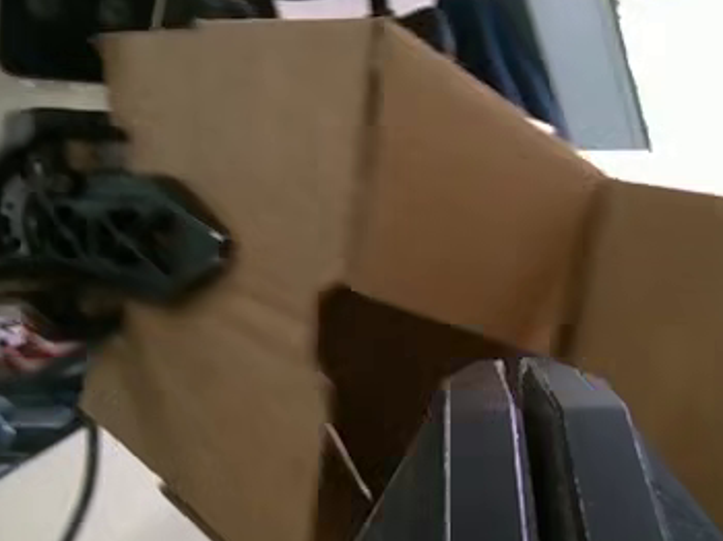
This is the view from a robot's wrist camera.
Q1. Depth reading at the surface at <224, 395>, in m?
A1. 0.163

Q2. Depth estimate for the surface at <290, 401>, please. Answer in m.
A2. 0.143

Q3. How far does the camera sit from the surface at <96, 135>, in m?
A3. 0.217

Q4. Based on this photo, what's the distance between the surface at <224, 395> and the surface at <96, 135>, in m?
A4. 0.090

